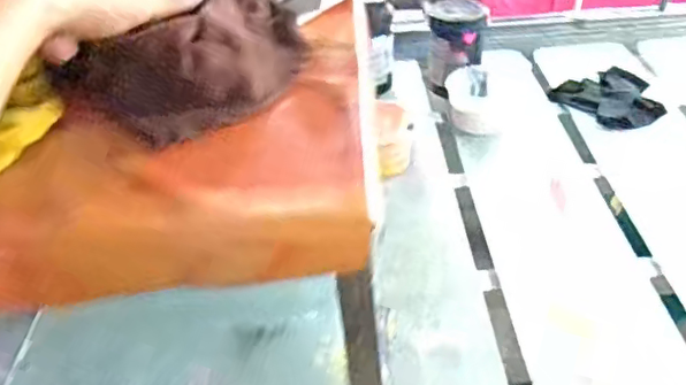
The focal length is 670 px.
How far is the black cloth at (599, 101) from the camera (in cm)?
128.2
